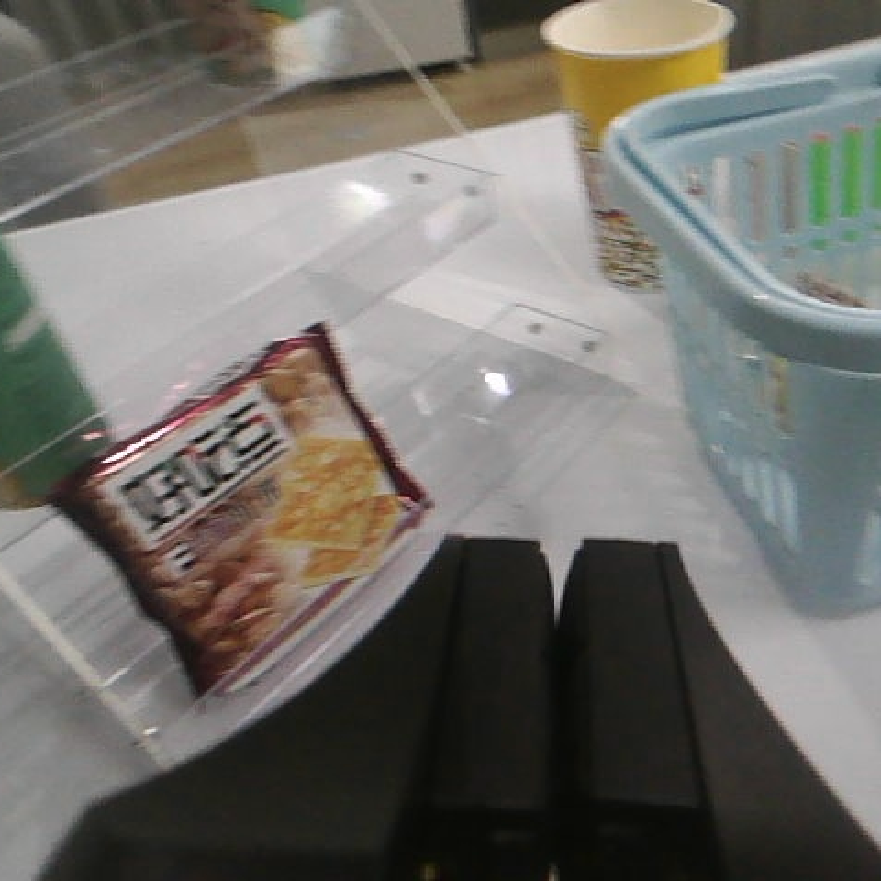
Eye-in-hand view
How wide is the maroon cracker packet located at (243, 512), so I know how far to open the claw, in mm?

I'd estimate 133 mm.

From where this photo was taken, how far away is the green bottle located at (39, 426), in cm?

I'd say 37.6 cm.

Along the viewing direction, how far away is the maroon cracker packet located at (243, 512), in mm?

Depth: 402 mm.

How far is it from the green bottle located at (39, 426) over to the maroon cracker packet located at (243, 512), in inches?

Around 3.5 in, point to point.

